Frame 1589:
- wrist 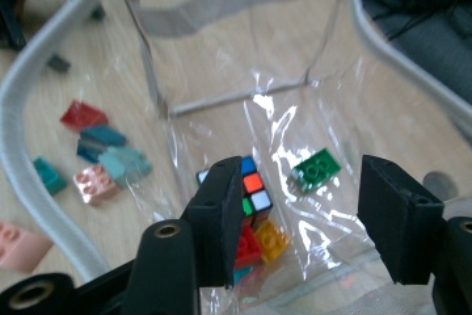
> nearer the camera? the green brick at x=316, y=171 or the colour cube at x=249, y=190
The colour cube.
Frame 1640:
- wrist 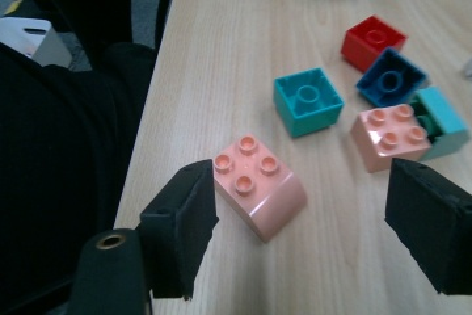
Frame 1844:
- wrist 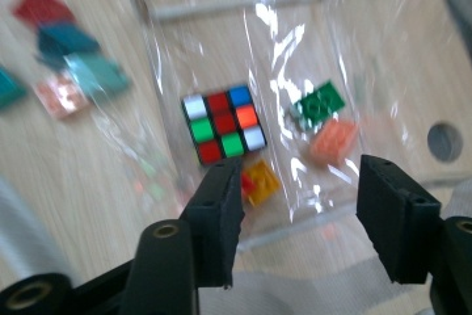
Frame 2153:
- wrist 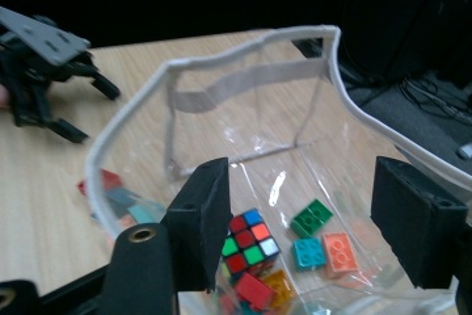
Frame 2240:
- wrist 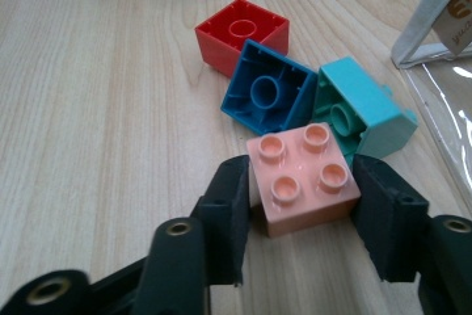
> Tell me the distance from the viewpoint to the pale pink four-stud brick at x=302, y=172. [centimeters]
8.6 cm.
